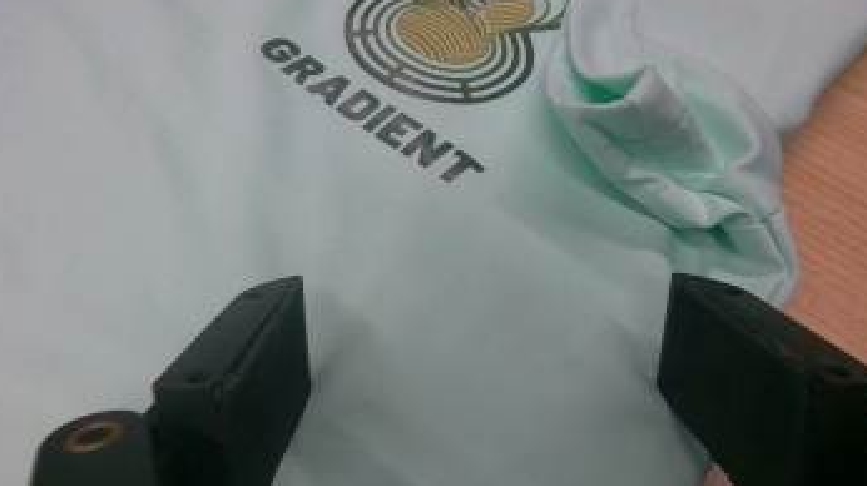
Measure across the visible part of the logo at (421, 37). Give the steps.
True size ≈ 4.7 cm
Edge pixels: (347, 37), (529, 37)
Apparent size = 529 − 347 = 182 px
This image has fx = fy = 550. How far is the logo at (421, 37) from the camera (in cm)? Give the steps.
Distance = focal length × true size ÷ apparent size = 550 × 4.7 ÷ 182 = 14.2 cm
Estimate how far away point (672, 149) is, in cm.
10.0
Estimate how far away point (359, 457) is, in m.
0.087
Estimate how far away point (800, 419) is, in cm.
6.4
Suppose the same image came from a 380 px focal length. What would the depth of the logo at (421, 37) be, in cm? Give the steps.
Distance = focal length × true size ÷ apparent size = 380 × 4.7 ÷ 182 = 9.8 cm
